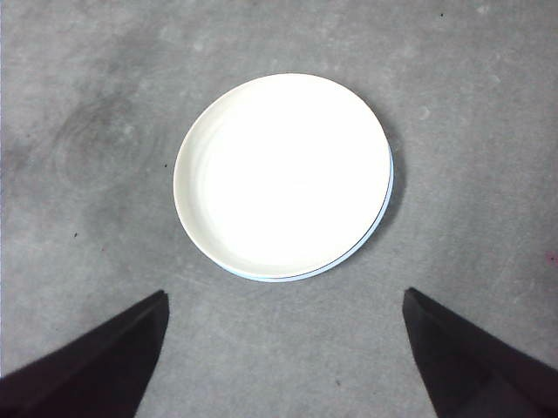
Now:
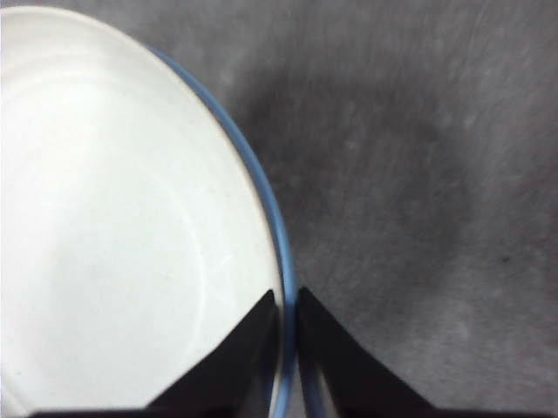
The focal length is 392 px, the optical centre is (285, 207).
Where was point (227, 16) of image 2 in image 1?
[201, 13]
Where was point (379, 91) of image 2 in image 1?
[291, 54]
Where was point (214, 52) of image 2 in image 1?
[191, 32]
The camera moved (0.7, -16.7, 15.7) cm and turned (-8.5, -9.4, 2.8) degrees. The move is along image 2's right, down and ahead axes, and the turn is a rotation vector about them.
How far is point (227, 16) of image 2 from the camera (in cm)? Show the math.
In image 1: (201, 13)
Lens distortion: small
With the camera's turn undone = (201, 13) rotated by (8.5, 9.4, -2.8) degrees = (251, -57)
Disparity in y = -57 - 16 = -73 px
Pixels from centre = -57 - 207 = -264 px
Depth = (focal length × move down - pixels from centre × move ahead) / disparity = (392 × (-16.7) - (-264) × 15.7) / (-73) = (-6546.4 - (-4144.8)) / (-73) = -2401.6 / (-73) = 32.9 cm
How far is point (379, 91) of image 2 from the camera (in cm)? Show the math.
In image 1: (291, 54)
Lens distortion: small
With the camera's turn undone = (291, 54) rotated by (8.5, 9.4, -2.8) degrees = (349, -23)
Disparity in y = -23 - 91 = -114 px
Pixels from centre = -23 - 207 = -230 px
Depth = (focal length × move down - pixels from centre × move ahead) / disparity = (392 × (-16.7) - (-230) × 15.7) / (-114) = (-6546.4 - (-3611)) / (-114) = -2935.4 / (-114) = 25.7 cm
